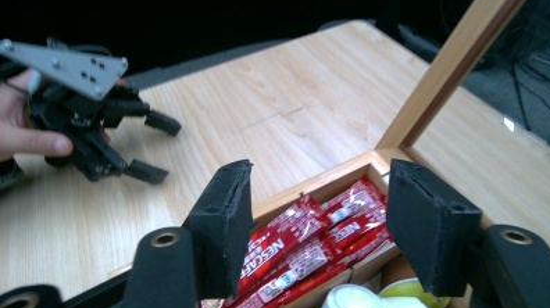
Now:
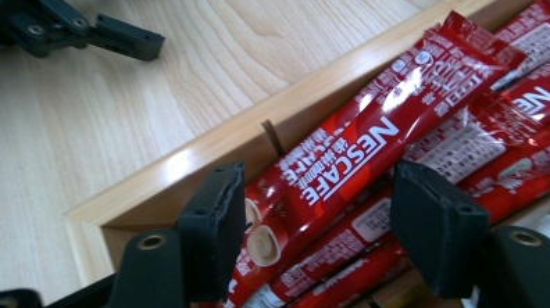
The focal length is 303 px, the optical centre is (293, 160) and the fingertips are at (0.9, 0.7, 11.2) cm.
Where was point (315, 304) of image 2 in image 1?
out of view
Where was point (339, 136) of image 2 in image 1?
[259, 244]
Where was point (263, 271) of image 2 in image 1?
out of view
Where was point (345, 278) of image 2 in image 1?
out of view
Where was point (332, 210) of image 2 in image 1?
[250, 282]
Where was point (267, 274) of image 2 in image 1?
out of view
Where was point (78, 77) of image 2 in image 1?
[105, 191]
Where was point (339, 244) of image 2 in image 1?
[250, 302]
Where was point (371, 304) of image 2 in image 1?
out of view
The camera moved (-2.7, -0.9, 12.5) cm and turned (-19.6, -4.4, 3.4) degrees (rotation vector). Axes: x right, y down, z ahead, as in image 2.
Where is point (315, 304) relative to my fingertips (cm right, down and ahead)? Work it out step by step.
Match in image 1: out of view, so can't triangulate
Estimated depth ≈ 11.1 cm
Right of the camera = (x - centre x) × depth / focal length = (315 - 293) × 11.1 / 303 = 0.8 cm
Down from the camera = (y - centre y) × depth / focal length = (304 - 160) × 11.1 / 303 = 5.3 cm
Offset = (right, down, depth) - fingertips = (0.8, 5.3, 11.1) - (0.9, 0.7, 11.2) = (-0.1, 4.6, -0.1) cm
Between the fingers? no
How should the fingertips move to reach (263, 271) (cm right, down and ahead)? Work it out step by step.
Match in image 1: out of view, so can't triangulate
Estimated depth ≈ 11.1 cm
Right of the camera = (x - centre x) × depth / focal length = (263 - 293) × 11.1 / 303 = -1.1 cm
Down from the camera = (y - centre y) × depth / focal length = (271 - 160) × 11.1 / 303 = 4.1 cm
Offset = (right, down, depth) - fingertips = (-1.1, 4.1, 11.1) - (0.9, 0.7, 11.2) = (-2.0, 3.4, -0.1) cm
Between the fingers? no
